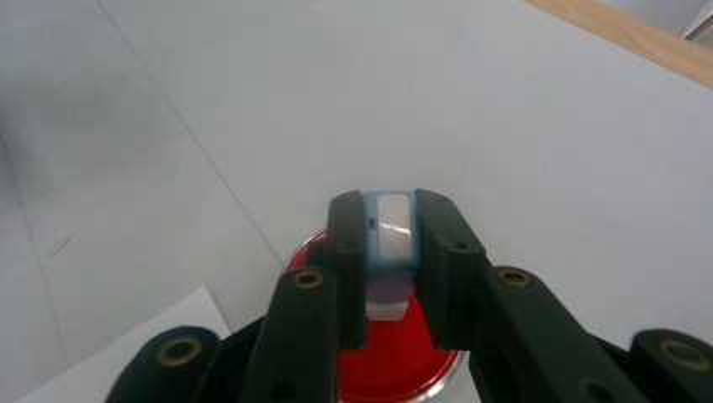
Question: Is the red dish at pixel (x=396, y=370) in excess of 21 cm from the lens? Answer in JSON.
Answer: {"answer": false}

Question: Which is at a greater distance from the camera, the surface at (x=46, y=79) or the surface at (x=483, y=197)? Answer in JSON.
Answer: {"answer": "surface at (x=46, y=79)"}

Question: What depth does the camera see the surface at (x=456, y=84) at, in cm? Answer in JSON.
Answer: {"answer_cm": 24.9}

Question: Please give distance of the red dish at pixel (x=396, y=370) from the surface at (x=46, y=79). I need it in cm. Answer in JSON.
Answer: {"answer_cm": 29.5}

